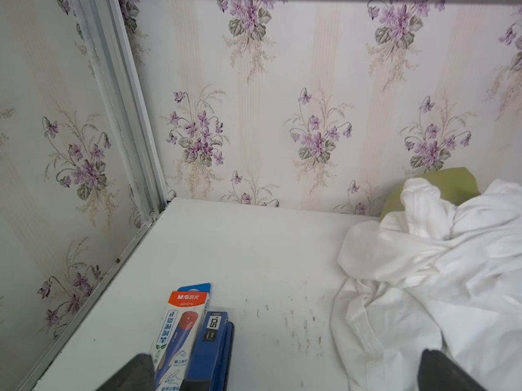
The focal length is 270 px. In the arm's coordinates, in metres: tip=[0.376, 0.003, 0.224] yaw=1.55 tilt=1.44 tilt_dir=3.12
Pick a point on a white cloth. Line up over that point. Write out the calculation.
White cloth: at (451, 271)
Where the gripper would land: below the image
Offset right in the image ≈ 0.170 m
Offset up in the image ≈ 0.145 m
Image right, in the arm's axes = (cos(yaw), sin(yaw)) = (cos(1.55), sin(1.55)) = (0.021, 1.000)
Image up, in the arm's axes = (-sin(yaw), cos(yaw)) = (-1.000, 0.021)
Move = offset right × image right + offset up × image up = 0.170 × (0.021, 1.000) + 0.145 × (-1.000, 0.021) = (-0.141, 0.173) m
Goal = tip + move = (0.376, 0.003) + (-0.141, 0.173) = (0.235, 0.176) m
Length of the move = √((-0.141)² + 0.173²) = 0.223 m
Lined up before moving (within 0.02 m)? 0.223 ≥ 0.02, so no
